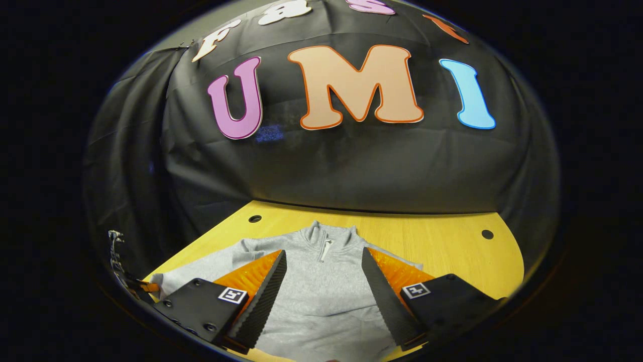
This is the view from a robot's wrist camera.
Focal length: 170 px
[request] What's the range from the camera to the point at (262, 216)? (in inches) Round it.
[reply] About 23in.
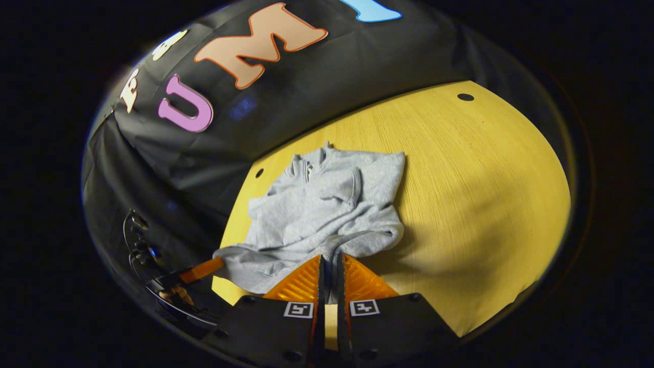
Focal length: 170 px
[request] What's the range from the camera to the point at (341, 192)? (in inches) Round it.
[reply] About 11in.
